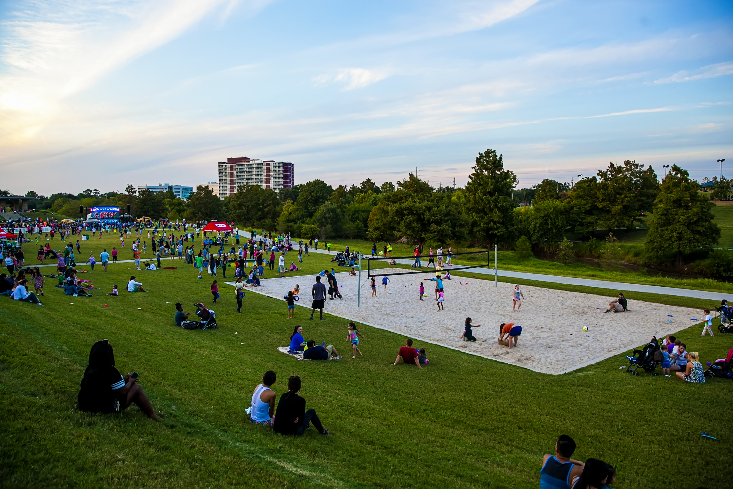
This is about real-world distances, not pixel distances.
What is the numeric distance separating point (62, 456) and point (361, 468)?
11.9 ft

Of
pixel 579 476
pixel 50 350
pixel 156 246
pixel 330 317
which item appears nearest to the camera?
pixel 579 476

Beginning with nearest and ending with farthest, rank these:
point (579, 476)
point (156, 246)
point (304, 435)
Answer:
point (579, 476)
point (304, 435)
point (156, 246)

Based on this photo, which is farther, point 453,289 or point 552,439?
point 453,289

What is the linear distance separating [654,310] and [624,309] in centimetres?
146

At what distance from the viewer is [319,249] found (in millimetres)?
51562

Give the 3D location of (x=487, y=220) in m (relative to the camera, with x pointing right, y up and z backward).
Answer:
(16.02, 3.22, -57.97)

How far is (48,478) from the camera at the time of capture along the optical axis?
14.9ft

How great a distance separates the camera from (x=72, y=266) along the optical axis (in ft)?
90.1

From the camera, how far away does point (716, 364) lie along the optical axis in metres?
11.5

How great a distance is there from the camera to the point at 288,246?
4631 centimetres

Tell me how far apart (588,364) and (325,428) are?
8.83m

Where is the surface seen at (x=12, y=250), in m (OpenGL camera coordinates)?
(-26.19, -0.44, -32.34)

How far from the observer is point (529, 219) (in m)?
66.3

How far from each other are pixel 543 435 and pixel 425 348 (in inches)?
241

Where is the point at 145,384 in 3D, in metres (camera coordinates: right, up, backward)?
(-4.17, -2.64, -8.23)

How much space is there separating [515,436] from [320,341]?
7.91 m

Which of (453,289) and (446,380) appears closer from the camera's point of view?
(446,380)

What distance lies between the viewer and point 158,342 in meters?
12.1

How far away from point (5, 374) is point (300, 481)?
5.18 m

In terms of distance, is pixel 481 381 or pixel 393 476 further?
pixel 481 381

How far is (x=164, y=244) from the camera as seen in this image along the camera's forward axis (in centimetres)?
4375

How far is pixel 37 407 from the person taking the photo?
600cm
